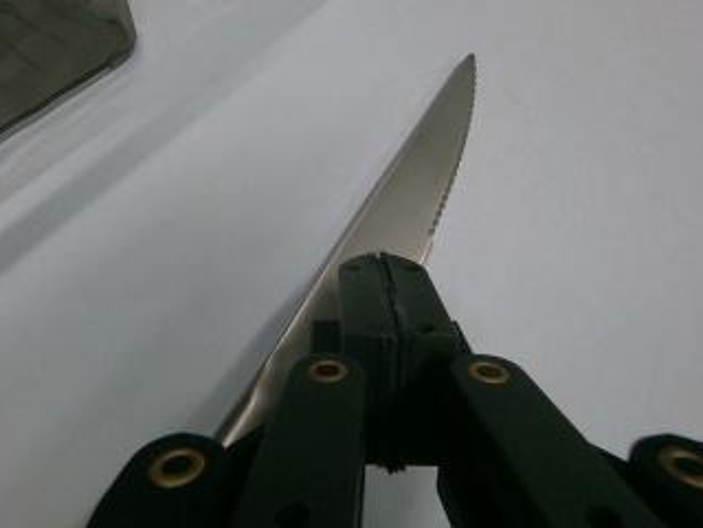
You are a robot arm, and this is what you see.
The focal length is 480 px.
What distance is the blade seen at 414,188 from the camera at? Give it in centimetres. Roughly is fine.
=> 13
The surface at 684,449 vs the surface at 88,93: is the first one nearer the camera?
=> yep
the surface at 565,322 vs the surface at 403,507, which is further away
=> surface at 565,322
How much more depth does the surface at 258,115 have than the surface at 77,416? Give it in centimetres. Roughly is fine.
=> 4
